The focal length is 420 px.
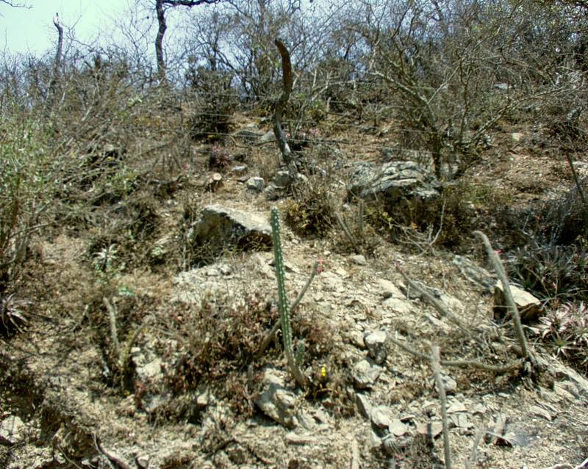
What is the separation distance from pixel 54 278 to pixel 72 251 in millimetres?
449

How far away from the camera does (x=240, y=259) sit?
372 cm

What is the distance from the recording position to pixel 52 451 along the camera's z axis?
2803 mm

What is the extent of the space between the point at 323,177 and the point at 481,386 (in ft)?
8.62

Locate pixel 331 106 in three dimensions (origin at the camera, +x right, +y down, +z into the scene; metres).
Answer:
(0.70, -2.37, 7.82)

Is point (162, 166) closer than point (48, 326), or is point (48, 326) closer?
point (48, 326)

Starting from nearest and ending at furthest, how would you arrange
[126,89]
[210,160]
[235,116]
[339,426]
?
[339,426], [126,89], [210,160], [235,116]

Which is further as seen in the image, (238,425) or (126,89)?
(126,89)

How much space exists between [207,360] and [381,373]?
114 cm

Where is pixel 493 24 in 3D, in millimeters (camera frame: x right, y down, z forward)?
(2256, -2376, 4797)

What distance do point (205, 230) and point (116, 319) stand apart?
3.84ft

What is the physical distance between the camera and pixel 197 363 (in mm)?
2771

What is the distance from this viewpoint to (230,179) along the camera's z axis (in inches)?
213

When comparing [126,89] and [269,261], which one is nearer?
[269,261]

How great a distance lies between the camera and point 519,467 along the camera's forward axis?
225 centimetres

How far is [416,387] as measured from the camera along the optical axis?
2.66 m

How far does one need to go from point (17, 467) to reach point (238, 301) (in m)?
1.77

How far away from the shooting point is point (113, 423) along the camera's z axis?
269 cm

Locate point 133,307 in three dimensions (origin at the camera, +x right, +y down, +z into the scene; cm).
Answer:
(-126, 57, 333)

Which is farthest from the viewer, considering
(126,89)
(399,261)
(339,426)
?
(126,89)

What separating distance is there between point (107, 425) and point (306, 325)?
141cm

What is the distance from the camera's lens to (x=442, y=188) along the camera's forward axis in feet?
15.1

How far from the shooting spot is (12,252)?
3.54 meters
